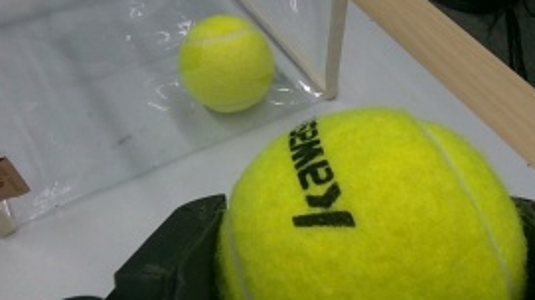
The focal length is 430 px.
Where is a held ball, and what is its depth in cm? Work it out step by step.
Location: (229, 64)
Edge pixels: (190, 28), (261, 99)
Size in pixels = sqrt((261 - 190)^2 + (99 - 28)^2) = 100 px
Actual size ≈ 6.6 cm
Distance from the camera = focal length * actual size / size in pixels = 430 * 6.6 / 100 = 28.4 cm
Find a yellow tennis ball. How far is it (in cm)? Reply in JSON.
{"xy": [370, 259], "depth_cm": 6.9}
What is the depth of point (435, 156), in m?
0.08
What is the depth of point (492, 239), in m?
0.07
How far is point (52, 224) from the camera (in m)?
0.27
